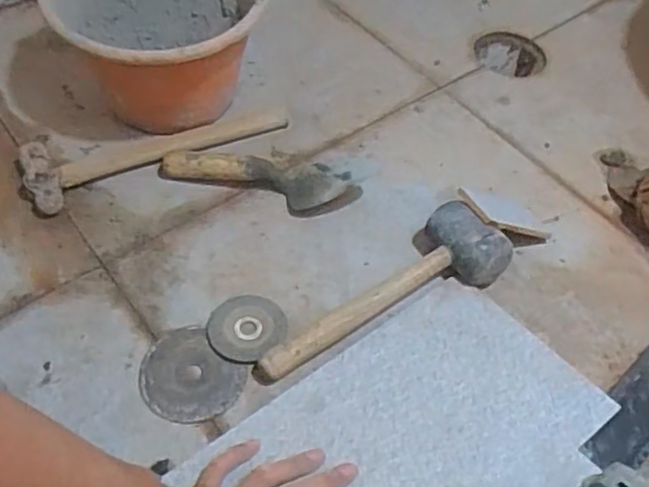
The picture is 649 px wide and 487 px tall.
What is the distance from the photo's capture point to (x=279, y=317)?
2.240 ft

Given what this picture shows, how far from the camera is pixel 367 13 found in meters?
1.08

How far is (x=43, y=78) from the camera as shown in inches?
36.63

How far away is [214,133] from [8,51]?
389mm

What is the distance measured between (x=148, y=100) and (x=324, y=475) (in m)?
0.51

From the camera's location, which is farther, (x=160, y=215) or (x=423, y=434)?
(x=160, y=215)

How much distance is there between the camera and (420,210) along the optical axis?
78.2 centimetres

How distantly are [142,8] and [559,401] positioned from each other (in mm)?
688

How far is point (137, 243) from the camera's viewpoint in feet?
2.45

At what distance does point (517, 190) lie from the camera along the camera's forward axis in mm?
809

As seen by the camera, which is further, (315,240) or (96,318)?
(315,240)

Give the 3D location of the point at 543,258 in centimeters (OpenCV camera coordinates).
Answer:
(24.5, 1.7, 75.2)

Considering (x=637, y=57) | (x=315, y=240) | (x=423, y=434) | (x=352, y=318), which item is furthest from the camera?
(x=637, y=57)

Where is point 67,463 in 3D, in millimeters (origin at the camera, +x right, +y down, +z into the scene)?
(-152, 130, 400)

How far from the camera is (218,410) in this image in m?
0.63

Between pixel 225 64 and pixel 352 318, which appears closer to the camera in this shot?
pixel 352 318

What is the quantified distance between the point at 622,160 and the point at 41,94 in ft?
2.52

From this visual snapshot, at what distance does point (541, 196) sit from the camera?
0.81m

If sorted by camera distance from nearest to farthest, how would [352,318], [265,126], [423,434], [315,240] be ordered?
[423,434]
[352,318]
[315,240]
[265,126]

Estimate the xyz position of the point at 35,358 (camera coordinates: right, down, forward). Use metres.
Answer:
(-0.278, 0.111, 0.649)

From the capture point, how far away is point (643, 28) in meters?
1.01

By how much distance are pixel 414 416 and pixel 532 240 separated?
0.867ft

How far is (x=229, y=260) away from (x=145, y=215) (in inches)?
4.68
